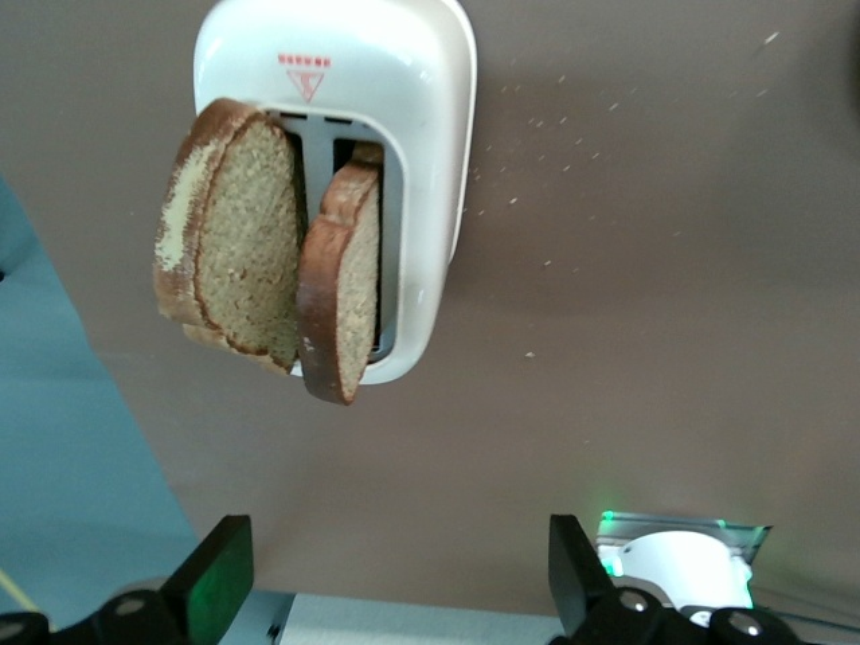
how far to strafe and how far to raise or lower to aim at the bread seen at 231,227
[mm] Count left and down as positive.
(+76, -100)
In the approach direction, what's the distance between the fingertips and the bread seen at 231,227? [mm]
65
